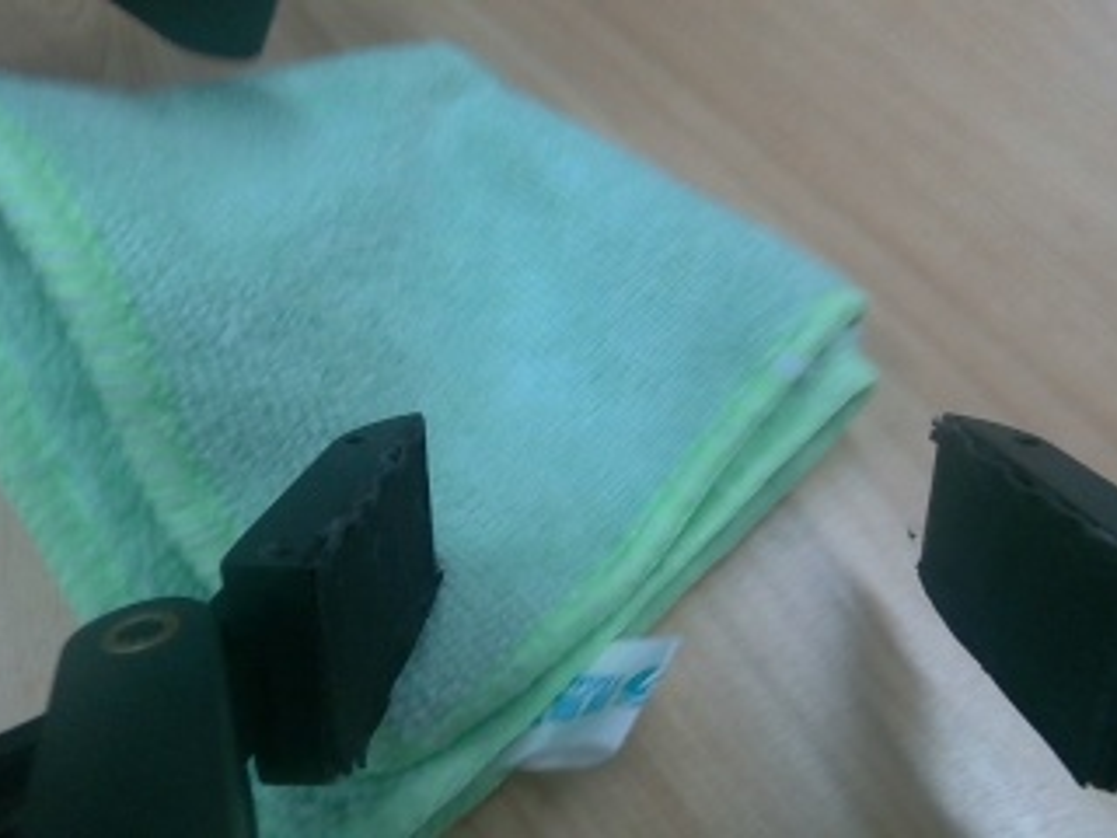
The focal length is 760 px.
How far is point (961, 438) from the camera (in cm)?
8.2
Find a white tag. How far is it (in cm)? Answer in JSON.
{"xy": [581, 728], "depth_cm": 9.1}
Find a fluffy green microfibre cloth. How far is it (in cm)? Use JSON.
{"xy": [253, 263], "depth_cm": 10.9}
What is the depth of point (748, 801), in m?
0.113
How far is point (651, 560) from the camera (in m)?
0.095
